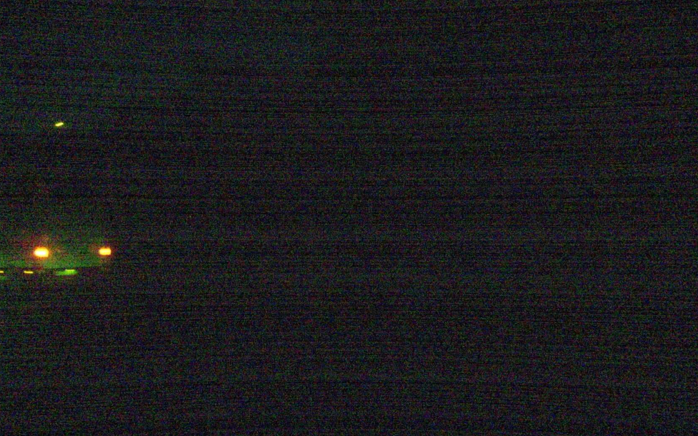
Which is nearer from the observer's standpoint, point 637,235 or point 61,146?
point 637,235

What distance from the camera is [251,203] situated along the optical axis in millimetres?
23357

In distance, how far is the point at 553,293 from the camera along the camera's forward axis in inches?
416

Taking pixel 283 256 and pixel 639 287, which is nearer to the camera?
pixel 639 287

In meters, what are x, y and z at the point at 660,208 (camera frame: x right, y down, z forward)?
(9.49, -0.26, 12.85)

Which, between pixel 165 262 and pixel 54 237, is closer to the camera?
pixel 54 237

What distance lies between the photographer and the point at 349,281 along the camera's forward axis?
13771 millimetres

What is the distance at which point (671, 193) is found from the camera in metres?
12.7

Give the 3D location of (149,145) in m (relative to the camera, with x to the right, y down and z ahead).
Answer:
(-17.98, -6.25, 36.90)

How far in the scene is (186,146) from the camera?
33190 mm

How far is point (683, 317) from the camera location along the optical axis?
865 centimetres

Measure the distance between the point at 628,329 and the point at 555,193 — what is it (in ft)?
24.1

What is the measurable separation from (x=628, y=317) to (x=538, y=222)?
6.80 m

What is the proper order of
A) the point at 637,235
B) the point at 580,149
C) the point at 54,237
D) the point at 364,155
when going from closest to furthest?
the point at 54,237
the point at 637,235
the point at 580,149
the point at 364,155

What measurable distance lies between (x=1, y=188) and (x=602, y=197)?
44111 millimetres

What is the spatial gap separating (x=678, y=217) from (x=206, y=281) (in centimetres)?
1578

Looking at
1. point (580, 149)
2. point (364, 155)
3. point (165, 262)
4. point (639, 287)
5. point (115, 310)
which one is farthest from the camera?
point (364, 155)

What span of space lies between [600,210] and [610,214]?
12.7 inches

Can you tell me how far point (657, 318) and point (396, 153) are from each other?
14.0m

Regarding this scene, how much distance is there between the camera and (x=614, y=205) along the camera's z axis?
13742mm

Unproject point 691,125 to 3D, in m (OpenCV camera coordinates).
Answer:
(10.75, -2.79, 13.38)

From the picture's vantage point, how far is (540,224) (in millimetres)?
15452

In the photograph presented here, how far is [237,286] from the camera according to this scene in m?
14.1
